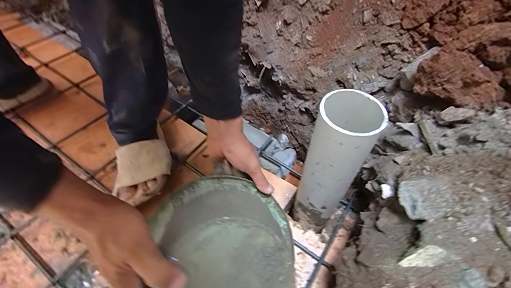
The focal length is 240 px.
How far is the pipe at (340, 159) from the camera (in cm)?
44.6
